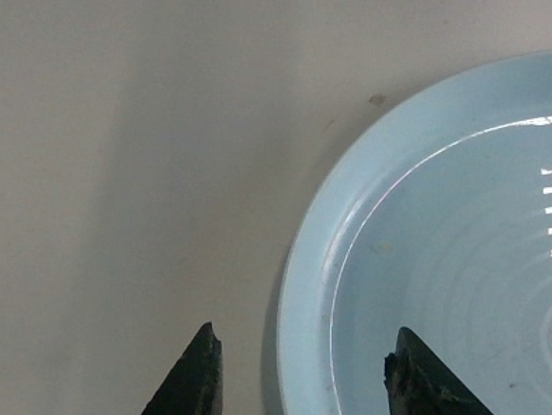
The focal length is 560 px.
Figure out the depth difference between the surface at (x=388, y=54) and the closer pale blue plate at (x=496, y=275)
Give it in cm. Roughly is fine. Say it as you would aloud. Five centimetres
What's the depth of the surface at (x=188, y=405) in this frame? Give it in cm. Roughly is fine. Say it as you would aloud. Eight centimetres
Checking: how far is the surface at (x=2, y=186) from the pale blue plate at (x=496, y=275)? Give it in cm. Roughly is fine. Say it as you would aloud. Nineteen centimetres
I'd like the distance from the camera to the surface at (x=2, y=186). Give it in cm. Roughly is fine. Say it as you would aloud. Twenty-three centimetres
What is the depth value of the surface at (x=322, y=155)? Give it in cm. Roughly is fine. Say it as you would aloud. Twenty-one centimetres
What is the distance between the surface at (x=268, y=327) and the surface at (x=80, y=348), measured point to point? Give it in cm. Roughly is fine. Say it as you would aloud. Seven centimetres
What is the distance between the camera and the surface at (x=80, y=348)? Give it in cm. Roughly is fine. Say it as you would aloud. Nineteen centimetres
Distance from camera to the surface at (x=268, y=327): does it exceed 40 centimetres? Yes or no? No
